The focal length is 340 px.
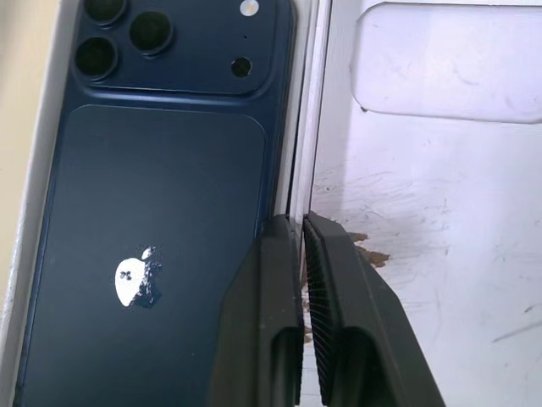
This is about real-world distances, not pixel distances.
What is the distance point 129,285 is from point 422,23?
12.1 cm

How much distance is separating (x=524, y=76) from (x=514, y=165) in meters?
0.03

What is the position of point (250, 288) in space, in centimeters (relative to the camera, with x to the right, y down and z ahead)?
(-0.3, 1.7, 6.5)

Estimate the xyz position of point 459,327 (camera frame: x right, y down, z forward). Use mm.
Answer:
(59, 38, 101)

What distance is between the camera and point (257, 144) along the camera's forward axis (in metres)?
0.10

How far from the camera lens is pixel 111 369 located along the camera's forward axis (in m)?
0.09

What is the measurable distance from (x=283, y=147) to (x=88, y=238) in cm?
6.4

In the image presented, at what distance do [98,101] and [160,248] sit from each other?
50mm

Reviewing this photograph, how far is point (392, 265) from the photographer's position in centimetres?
10.5

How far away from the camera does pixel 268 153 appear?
0.10 m

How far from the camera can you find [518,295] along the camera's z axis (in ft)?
0.33

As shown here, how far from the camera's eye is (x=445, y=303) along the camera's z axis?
4.02 inches

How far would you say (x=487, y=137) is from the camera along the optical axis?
4.04 inches

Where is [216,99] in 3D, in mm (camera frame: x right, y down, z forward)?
(-15, -30, 98)

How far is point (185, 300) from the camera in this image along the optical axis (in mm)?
93

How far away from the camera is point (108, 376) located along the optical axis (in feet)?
0.31

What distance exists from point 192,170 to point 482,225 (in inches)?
3.53

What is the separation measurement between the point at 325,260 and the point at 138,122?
0.228 ft
